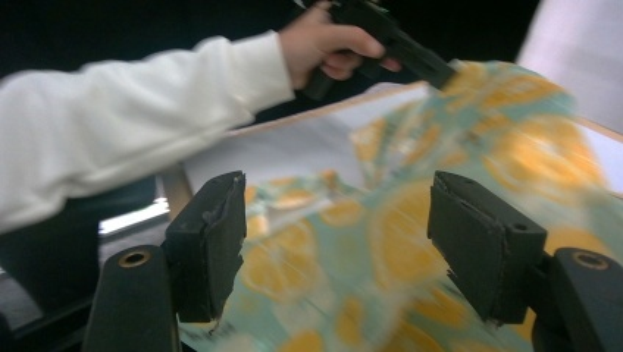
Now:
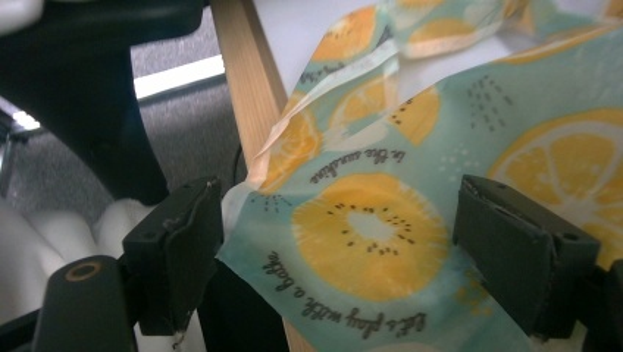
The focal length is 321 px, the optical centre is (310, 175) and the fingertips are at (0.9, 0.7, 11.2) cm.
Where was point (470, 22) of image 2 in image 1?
[309, 191]
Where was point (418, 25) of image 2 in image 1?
[281, 193]
